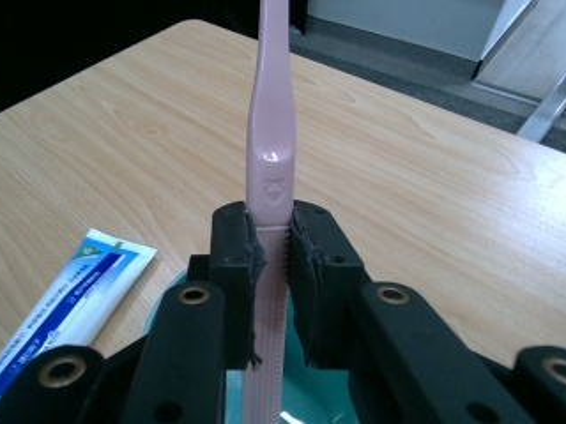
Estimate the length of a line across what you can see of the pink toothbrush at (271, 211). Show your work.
True size ≈ 1.0 cm
Edges: (251, 211), (291, 212)
Apparent size = √((291 − 251)² + (212 − 211)²) = 40 px
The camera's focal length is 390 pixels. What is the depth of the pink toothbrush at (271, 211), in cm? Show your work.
Depth = focal length × true size / apparent size = 390 × 1.0 / 40 = 9.8 cm
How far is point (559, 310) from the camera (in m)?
0.236
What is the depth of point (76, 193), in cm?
33.1
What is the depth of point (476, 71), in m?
1.388
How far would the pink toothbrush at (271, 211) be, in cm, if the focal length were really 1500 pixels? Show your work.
Depth = focal length × true size / apparent size = 1500 × 1.0 / 40 = 37.5 cm
